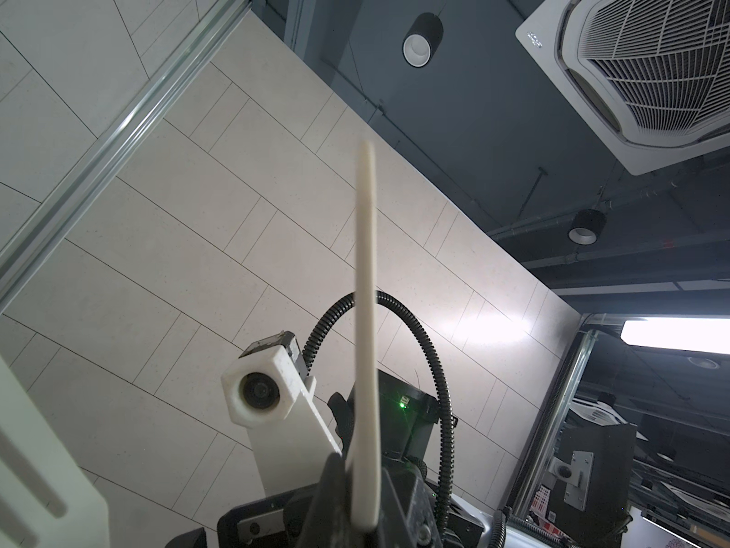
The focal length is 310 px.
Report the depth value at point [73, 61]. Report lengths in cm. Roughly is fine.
It's about 36 centimeters away.
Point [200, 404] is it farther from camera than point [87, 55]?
Yes.
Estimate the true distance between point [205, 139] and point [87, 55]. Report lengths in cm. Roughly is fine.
I get 18 centimeters.
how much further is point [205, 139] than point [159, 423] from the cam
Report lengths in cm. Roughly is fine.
Estimated 7 centimeters.
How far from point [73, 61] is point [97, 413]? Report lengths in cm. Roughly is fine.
My estimate is 46 centimeters.
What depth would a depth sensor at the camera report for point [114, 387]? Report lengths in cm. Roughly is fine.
The depth is 46 centimeters.
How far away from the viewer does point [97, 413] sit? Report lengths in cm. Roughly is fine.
44 centimeters from the camera.
